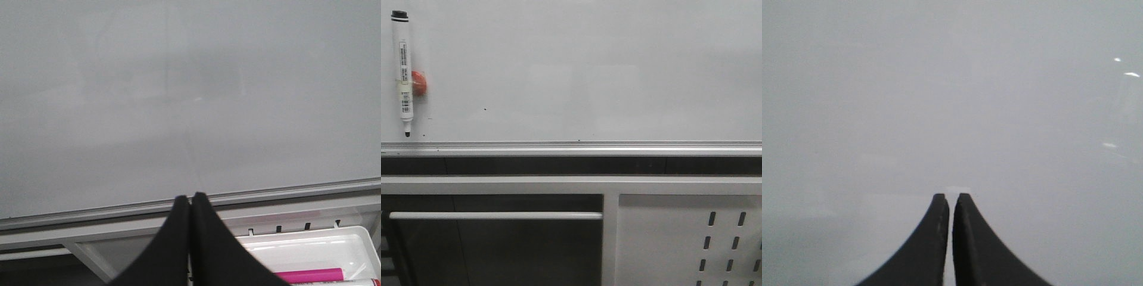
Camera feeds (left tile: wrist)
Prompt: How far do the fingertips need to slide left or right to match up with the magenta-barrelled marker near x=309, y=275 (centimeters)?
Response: 15.7 cm to the right.

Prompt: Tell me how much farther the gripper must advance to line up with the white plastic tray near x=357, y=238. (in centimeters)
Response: Approx. 23.6 cm.

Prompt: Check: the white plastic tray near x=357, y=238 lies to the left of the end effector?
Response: No.

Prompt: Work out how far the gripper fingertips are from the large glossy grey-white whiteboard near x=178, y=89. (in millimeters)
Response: Approx. 153 mm.

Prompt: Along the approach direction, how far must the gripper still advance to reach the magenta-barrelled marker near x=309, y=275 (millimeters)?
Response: Approx. 199 mm.

